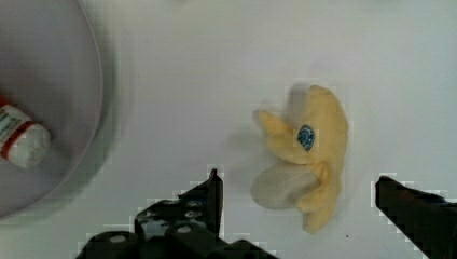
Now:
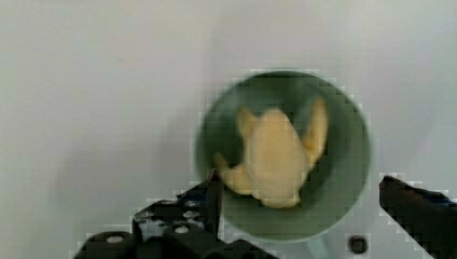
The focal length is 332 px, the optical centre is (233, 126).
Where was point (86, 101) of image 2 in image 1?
out of view
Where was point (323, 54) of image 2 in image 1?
out of view
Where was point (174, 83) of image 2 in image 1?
out of view
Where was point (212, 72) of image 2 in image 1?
out of view
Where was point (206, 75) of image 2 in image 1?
out of view
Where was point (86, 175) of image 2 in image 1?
out of view
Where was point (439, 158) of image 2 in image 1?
out of view
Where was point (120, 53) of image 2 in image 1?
out of view
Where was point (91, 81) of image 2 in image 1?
out of view
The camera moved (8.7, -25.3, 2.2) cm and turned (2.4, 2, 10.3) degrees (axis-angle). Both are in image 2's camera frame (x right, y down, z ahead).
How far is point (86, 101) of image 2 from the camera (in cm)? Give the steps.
In image 1: out of view, so can't triangulate
Depth ≈ 29.8 cm
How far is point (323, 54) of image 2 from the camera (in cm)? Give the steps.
In image 1: out of view, so can't triangulate
Depth ≈ 29.8 cm
